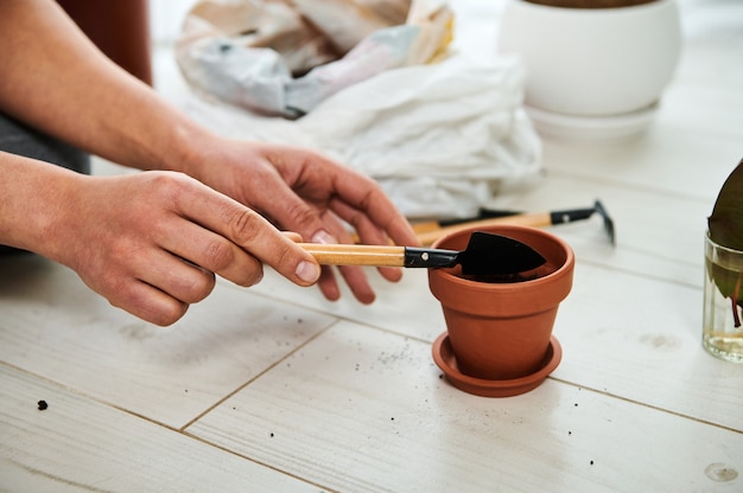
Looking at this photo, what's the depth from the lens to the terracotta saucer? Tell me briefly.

Somewhere near 835mm.

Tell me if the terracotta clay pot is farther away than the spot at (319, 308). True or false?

False

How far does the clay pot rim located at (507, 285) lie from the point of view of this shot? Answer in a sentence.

The clay pot rim located at (507, 285) sits about 794mm away.

